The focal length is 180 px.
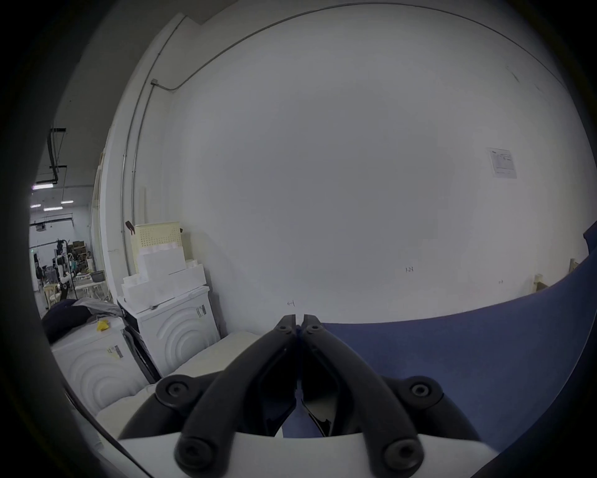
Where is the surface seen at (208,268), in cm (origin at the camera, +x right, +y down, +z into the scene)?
(-69.4, 22.0, 122.3)

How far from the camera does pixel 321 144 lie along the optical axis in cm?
80.1

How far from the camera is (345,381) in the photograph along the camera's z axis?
49 millimetres

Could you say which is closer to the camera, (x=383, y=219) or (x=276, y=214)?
(x=383, y=219)

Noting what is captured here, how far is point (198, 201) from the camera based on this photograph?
1188 mm

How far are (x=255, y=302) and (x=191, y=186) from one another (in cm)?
102.8

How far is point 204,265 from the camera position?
4.072 feet

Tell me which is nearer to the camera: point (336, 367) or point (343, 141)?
point (336, 367)

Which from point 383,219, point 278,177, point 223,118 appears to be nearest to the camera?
point 383,219

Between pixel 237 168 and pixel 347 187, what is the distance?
26.88 inches

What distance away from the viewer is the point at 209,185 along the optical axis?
1.12 metres

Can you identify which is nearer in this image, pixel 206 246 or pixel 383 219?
pixel 383 219

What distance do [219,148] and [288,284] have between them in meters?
1.02

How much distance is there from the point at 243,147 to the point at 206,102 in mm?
754

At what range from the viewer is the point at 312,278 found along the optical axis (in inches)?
35.73

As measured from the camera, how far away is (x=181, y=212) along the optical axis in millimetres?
1300

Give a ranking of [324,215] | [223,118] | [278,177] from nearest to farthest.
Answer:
[324,215] < [278,177] < [223,118]

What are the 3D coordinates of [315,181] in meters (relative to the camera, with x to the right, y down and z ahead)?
(0.081, -0.286, 0.841)

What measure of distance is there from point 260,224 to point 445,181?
0.99m

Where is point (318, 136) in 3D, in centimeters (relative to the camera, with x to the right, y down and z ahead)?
(9.8, -52.9, 80.0)

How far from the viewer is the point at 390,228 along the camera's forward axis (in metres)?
0.73

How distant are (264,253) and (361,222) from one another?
1.836 ft

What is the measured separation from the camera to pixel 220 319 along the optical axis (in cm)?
125.2
